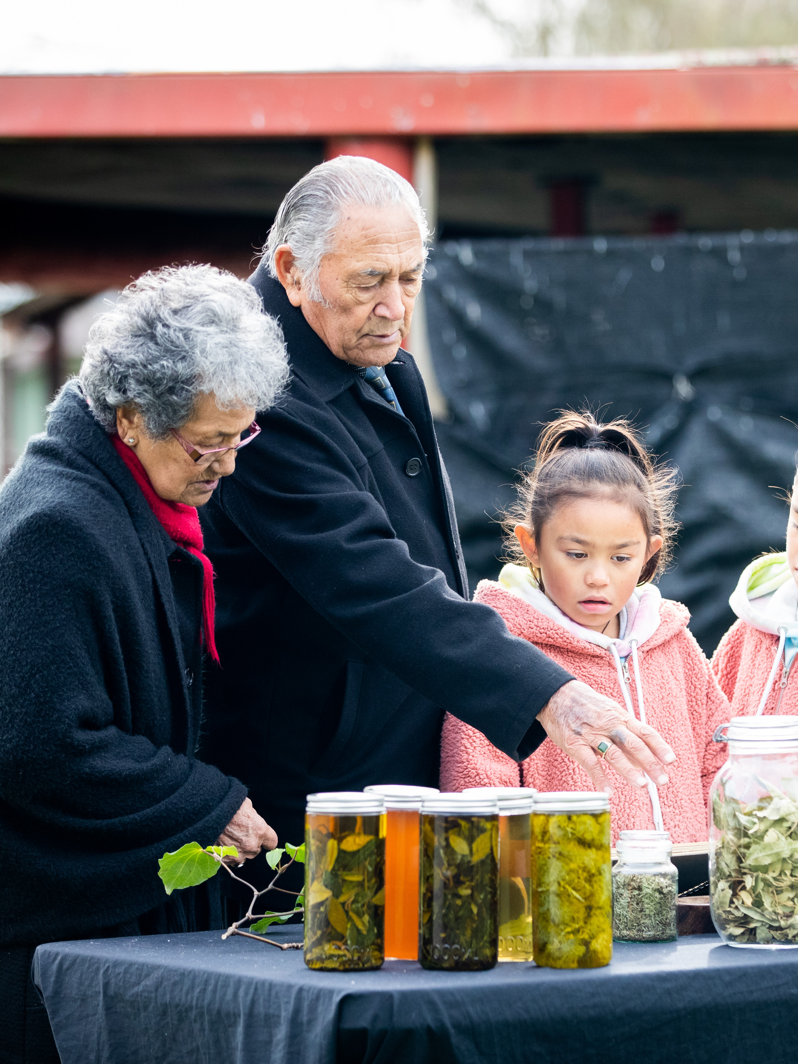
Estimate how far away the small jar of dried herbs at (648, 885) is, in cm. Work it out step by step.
Edges: (644, 830), (644, 941)
Real span ≈ 10.5 cm
Span in the image = 941 − 830 = 111 px
Focal length ≈ 4310 px
Distance from the camera = focal length × real span / span in the image = 4310 × 10.5 / 111 = 407.7 cm
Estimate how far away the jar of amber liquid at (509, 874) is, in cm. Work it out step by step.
Edges: (499, 787), (499, 961)
Real span ≈ 16.1 cm
Span in the image = 961 − 787 = 174 px
Distance from the camera = focal length × real span / span in the image = 4310 × 16.1 / 174 = 398.8 cm
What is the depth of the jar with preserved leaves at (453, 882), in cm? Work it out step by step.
Edges: (460, 794), (458, 970)
Real span ≈ 16.1 cm
Span in the image = √((460 − 458)² + (970 − 794)²) = 176 px
Distance from the camera = focal length × real span / span in the image = 4310 × 16.1 / 176 = 394.3 cm
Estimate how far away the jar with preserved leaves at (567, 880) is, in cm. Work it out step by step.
Edges: (571, 791), (571, 968)
Real span ≈ 16.2 cm
Span in the image = 968 − 791 = 177 px
Distance from the camera = focal length × real span / span in the image = 4310 × 16.2 / 177 = 394.5 cm
